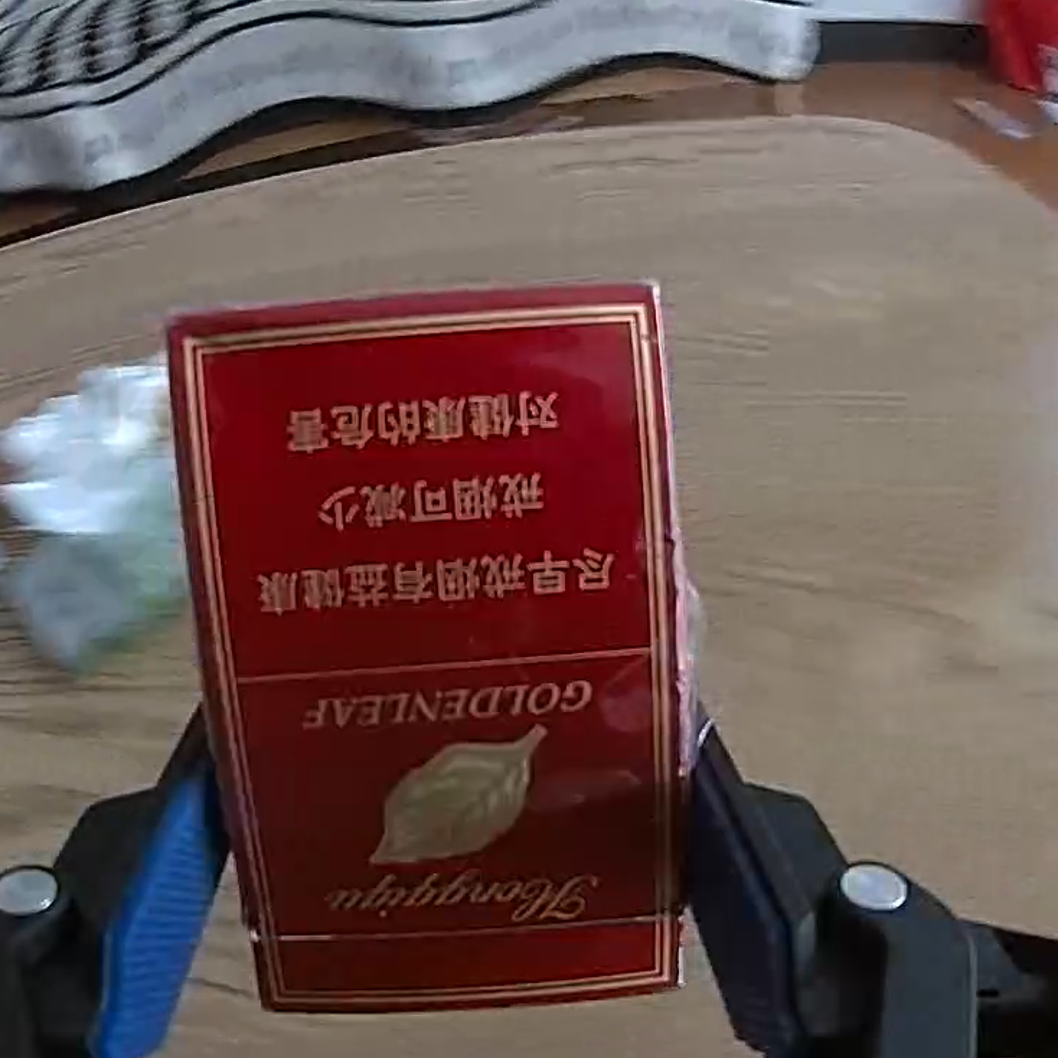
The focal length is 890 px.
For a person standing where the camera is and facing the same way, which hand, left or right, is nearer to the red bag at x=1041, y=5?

right

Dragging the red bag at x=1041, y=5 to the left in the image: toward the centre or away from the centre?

toward the centre

